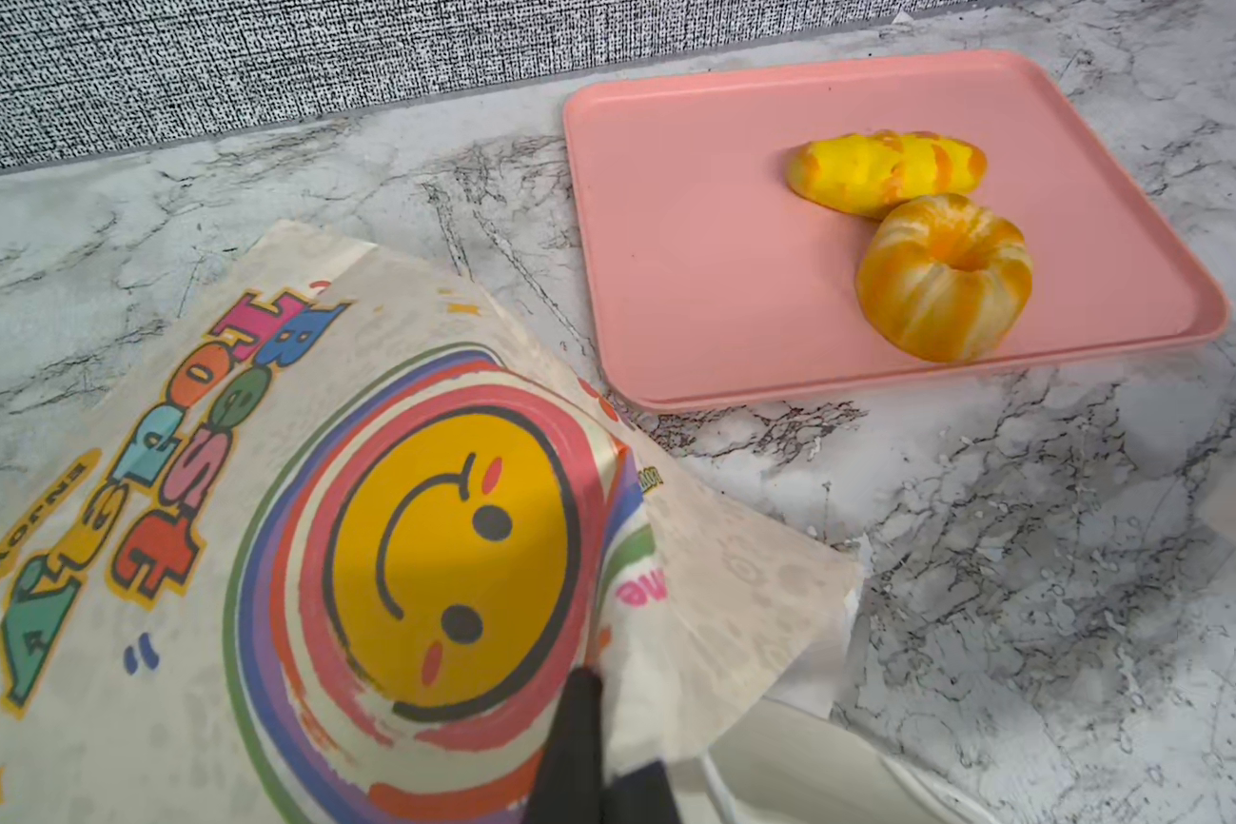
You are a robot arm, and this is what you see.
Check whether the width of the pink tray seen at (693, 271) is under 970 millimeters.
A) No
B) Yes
B)
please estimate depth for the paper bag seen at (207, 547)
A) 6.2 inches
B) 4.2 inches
A)
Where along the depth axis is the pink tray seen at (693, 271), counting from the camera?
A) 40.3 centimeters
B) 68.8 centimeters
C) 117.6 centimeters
A)
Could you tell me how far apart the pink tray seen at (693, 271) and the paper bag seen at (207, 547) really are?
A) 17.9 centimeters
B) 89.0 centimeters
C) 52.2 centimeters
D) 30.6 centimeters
D)
